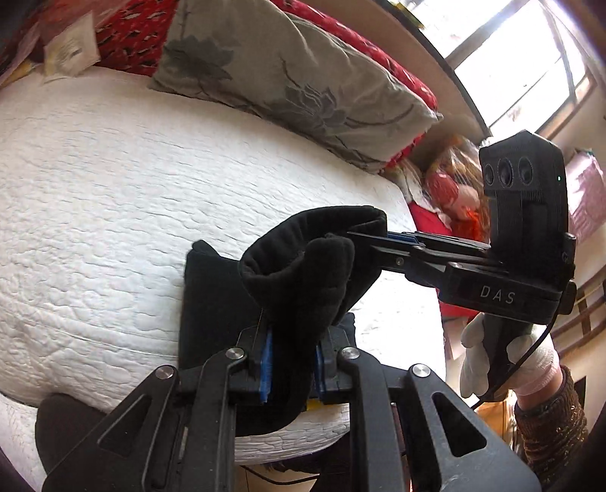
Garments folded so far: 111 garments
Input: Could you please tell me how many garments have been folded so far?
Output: 111 garments
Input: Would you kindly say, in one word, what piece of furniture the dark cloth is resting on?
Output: Bed
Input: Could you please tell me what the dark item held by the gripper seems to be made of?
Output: Soft black fabric
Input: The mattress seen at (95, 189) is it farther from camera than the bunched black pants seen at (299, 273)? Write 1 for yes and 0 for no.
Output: 1
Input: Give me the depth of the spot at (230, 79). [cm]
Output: 37.3
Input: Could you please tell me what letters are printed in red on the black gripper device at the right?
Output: The letters are white: DAS.
